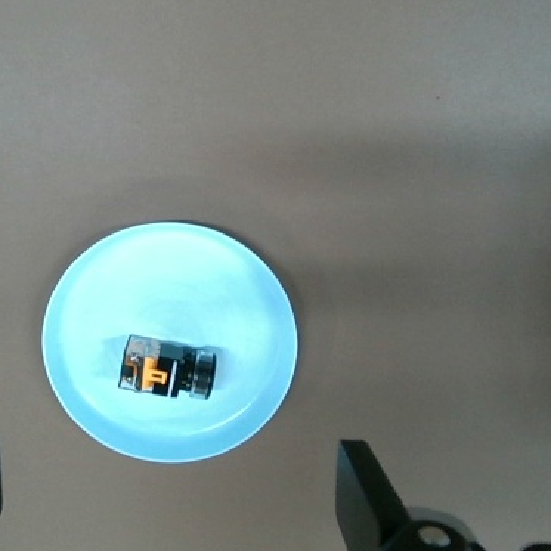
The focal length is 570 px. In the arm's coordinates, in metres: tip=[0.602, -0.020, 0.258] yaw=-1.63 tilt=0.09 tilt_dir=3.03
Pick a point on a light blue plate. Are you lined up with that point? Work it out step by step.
Light blue plate: at (185, 284)
Where the gripper would land: (191, 276)
Offset right in the image ≈ -0.005 m
Offset up in the image ≈ -0.006 m
Image right, in the arm's axes = (cos(yaw), sin(yaw)) = (cos(-1.63), sin(-1.63)) = (-0.059, -0.998)
Image up, in the arm's axes = (-sin(yaw), cos(yaw)) = (0.998, -0.059)
Move = offset right × image right + offset up × image up = -0.005 × (-0.059, -0.998) + (-0.006) × (0.998, -0.059) = (-0.006, 0.005) m
New position = tip + move = (0.602, -0.020) + (-0.006, 0.005) = (0.596, -0.015) m
Distance to move = √((-0.006)² + 0.005²) = 0.008 m
Lined up (within 0.02 m)? 0.008 < 0.02, so yes
